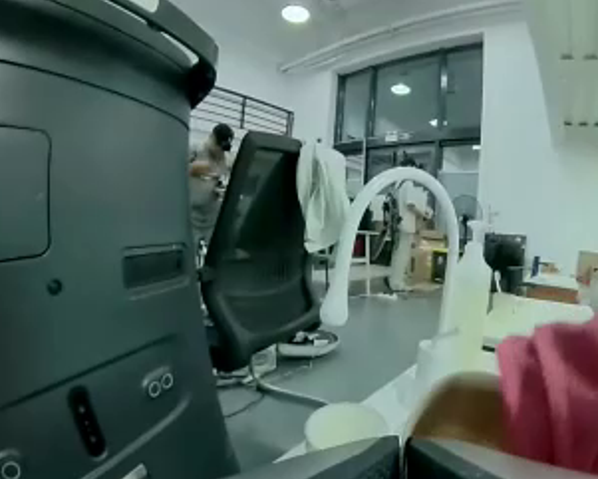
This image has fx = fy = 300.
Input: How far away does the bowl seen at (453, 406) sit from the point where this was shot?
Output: 10.7 centimeters
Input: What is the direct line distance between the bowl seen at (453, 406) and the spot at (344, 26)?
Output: 718.7 centimeters
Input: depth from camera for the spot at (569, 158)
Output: 343.3 centimeters
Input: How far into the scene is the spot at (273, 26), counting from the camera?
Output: 578.1 centimeters
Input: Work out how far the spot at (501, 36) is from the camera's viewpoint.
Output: 405.5 centimeters
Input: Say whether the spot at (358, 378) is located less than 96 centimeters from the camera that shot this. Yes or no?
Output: no
